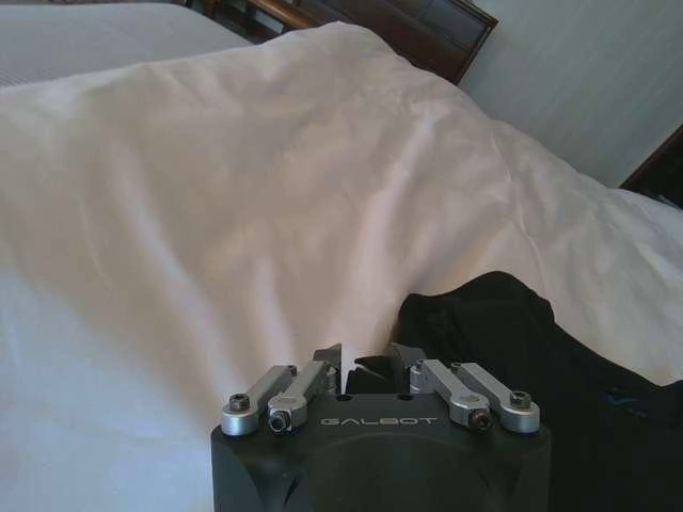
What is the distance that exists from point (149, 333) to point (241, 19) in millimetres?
3402

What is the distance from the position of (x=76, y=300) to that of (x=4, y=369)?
3.7 cm

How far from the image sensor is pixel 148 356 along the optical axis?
0.622 feet

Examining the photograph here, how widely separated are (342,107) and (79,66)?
1.540 ft

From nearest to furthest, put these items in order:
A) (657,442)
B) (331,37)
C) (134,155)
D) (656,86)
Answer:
(134,155)
(657,442)
(331,37)
(656,86)

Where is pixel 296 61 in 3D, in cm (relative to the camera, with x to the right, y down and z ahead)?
(-6.7, -28.6, 59.8)

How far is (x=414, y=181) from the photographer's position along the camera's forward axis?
512 millimetres

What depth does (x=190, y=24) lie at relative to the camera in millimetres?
1141

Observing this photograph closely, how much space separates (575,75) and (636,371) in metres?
3.135

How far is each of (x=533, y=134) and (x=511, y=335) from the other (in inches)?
128.56

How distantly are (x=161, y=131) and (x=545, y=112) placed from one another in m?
3.331

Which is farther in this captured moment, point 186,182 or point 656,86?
point 656,86

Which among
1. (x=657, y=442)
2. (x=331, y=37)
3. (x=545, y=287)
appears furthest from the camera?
(x=331, y=37)

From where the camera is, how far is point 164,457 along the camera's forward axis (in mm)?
171

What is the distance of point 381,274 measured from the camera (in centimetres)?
33.4

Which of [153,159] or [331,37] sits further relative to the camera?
[331,37]

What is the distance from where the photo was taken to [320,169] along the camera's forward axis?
43.0cm

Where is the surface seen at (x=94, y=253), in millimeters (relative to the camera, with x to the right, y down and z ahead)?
(-119, -4, 199)

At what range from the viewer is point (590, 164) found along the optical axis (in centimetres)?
317.4

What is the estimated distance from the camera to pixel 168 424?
7.02 inches

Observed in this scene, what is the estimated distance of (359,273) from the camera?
0.323 meters

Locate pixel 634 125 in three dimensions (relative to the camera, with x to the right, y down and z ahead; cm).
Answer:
(208.3, -97.4, 298.7)

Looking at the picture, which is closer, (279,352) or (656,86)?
(279,352)
